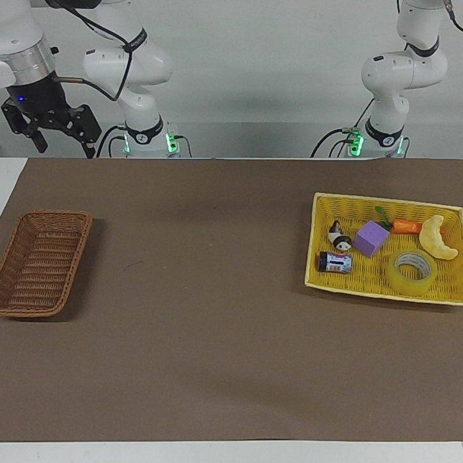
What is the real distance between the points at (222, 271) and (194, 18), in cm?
105.3
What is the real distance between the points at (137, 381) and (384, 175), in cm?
88.9
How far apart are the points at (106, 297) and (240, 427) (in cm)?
44.0
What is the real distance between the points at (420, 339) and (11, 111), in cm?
92.9
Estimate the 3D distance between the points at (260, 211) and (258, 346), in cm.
39.4
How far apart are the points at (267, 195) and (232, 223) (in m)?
0.145
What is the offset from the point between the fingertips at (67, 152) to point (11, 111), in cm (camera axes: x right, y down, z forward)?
-5.7, -5.1, -7.2
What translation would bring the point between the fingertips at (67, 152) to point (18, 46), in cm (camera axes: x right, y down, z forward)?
2.9, -9.8, -19.7
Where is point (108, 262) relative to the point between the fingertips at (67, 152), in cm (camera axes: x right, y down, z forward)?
-4.0, 22.4, 30.2
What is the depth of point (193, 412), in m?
0.806
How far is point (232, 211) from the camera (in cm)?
112.5
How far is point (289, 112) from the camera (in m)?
1.863
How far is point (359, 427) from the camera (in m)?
0.793
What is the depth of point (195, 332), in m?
0.909
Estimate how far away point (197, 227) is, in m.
1.090
